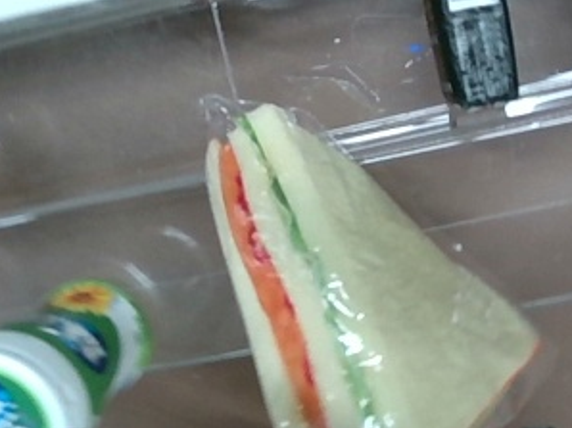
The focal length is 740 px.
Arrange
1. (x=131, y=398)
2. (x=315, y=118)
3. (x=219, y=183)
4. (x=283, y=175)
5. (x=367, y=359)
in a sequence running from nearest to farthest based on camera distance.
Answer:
(x=367, y=359), (x=283, y=175), (x=219, y=183), (x=315, y=118), (x=131, y=398)

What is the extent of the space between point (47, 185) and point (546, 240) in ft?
1.023

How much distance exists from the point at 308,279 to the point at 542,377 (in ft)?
0.884

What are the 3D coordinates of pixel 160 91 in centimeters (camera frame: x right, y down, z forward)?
(-7.5, -7.5, 45.5)

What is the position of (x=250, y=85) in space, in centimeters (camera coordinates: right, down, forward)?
(-2.1, -7.7, 44.5)

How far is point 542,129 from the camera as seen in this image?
0.419 meters

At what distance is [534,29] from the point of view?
0.404 m

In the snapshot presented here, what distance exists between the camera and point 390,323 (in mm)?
230

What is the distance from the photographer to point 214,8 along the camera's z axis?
0.438m

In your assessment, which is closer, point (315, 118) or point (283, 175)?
point (283, 175)

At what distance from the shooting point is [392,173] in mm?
441

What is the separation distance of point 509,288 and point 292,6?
0.701 ft

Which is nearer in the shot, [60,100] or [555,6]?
[555,6]

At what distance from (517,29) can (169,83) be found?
208 millimetres

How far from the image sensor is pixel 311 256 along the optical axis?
0.243m

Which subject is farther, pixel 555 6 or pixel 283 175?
pixel 555 6

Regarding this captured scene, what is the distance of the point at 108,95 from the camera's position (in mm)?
462

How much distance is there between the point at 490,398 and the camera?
24.0 centimetres

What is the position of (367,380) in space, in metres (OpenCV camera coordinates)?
(0.025, 0.050, 0.222)

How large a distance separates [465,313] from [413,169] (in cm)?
19.0

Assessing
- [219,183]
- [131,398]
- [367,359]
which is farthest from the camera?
[131,398]

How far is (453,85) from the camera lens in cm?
29.1

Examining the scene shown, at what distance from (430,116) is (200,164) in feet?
0.470
